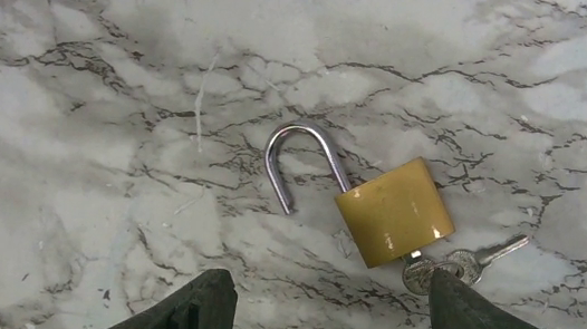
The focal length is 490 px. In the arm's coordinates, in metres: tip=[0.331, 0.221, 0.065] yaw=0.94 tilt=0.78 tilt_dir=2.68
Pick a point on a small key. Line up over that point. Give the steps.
Small key: at (470, 260)
Going straight down, the gripper lands at: (354, 252)
Offset right in the image ≈ 0.046 m
Offset up in the image ≈ -0.002 m
Image right, in the arm's axes = (cos(yaw), sin(yaw)) = (cos(0.94), sin(0.94)) = (0.590, 0.808)
Image up, in the arm's axes = (-sin(yaw), cos(yaw)) = (-0.808, 0.590)
Move = offset right × image right + offset up × image up = 0.046 × (0.590, 0.808) + (-0.002) × (-0.808, 0.590) = (0.029, 0.036) m
New position = tip + move = (0.331, 0.221) + (0.029, 0.036) = (0.360, 0.257) m
Length of the move = √(0.029² + 0.036²) = 0.046 m
Lined up before the move (within 0.02 m)? 0.046 ≥ 0.02, so no
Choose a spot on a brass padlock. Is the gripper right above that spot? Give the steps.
Brass padlock: at (394, 213)
Going straight down, the gripper lands at: (354, 252)
Offset right in the image ≈ 0.017 m
Offset up in the image ≈ 0.017 m
Image right, in the arm's axes = (cos(yaw), sin(yaw)) = (cos(0.94), sin(0.94)) = (0.590, 0.808)
Image up, in the arm's axes = (-sin(yaw), cos(yaw)) = (-0.808, 0.590)
Move = offset right × image right + offset up × image up = 0.017 × (0.590, 0.808) + 0.017 × (-0.808, 0.590) = (-0.004, 0.024) m
New position = tip + move = (0.331, 0.221) + (-0.004, 0.024) = (0.327, 0.245) m
Length of the move = √((-0.004)² + 0.024²) = 0.024 m
Lined up (within 0.02 m)? 0.024 ≥ 0.02, so no
